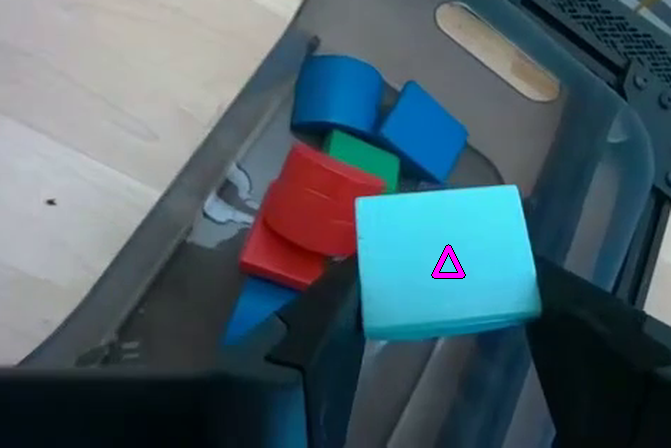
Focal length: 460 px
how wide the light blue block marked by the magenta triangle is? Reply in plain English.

Maybe 1.4 inches.

